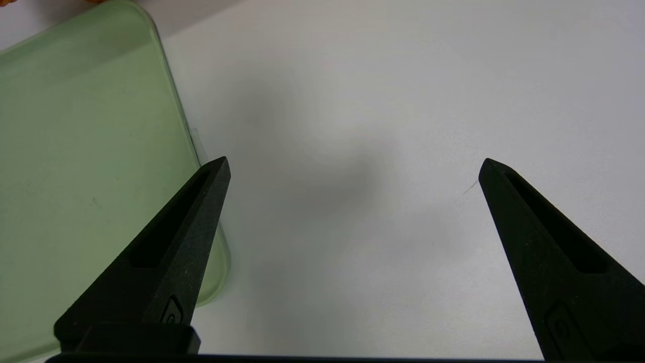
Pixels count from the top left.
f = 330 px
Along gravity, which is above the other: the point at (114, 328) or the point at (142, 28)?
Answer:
The point at (114, 328)
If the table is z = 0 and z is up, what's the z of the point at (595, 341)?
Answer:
185 mm
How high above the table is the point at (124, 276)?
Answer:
195 mm
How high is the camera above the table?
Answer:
257 mm
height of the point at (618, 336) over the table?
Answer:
187 mm
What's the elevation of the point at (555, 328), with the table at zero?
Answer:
173 mm
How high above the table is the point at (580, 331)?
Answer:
181 mm
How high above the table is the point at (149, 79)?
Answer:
0 mm
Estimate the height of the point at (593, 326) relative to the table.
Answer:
185 mm
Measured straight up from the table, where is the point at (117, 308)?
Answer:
201 mm
